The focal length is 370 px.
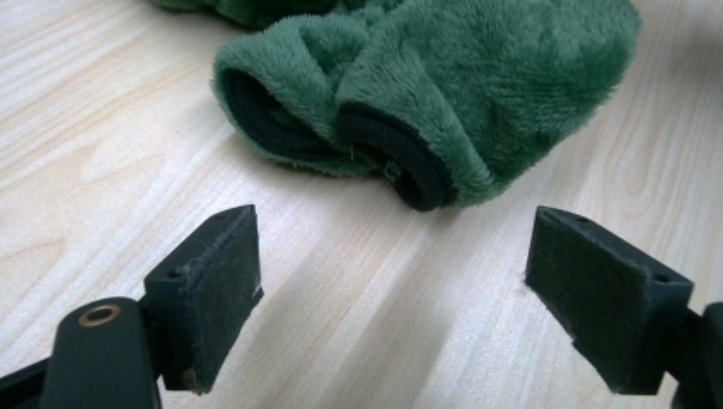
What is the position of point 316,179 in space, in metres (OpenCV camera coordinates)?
(-0.017, -0.009, 0.142)

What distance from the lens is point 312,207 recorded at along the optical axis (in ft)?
0.448

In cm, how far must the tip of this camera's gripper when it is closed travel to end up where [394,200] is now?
3.2

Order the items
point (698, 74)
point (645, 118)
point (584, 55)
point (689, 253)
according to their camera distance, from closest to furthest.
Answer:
point (584, 55) → point (689, 253) → point (645, 118) → point (698, 74)

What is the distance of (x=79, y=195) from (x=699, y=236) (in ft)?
0.810

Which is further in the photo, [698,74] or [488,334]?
[698,74]

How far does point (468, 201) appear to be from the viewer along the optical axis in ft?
0.408

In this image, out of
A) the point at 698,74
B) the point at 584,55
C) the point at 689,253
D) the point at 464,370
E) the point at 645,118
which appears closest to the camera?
the point at 584,55

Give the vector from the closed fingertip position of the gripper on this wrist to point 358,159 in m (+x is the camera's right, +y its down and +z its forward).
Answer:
(-0.011, -0.023, 0.020)

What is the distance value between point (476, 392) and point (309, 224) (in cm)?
7.8

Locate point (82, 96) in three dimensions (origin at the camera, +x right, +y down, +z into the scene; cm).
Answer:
(-10.8, -4.2, 14.2)

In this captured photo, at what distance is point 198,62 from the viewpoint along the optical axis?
0.521ft

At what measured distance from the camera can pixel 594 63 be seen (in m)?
0.099

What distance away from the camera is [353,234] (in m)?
0.134

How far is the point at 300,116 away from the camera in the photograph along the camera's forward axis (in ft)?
0.401

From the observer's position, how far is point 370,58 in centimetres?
11.0

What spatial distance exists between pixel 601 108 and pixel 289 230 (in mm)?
169

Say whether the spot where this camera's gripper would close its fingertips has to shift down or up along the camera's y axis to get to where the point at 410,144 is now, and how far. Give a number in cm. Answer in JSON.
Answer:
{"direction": "up", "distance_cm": 2.5}

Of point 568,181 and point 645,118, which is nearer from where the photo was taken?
point 568,181

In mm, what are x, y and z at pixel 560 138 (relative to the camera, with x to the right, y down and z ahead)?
(60, -19, 110)

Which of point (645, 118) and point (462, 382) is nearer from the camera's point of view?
point (462, 382)

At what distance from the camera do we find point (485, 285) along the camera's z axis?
0.133 metres

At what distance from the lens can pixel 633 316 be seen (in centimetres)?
6.2

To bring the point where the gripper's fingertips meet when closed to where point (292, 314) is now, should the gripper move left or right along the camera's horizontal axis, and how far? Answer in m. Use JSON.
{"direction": "left", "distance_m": 0.032}

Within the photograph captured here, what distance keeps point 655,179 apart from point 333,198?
15.2 cm

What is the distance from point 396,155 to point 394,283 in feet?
0.146
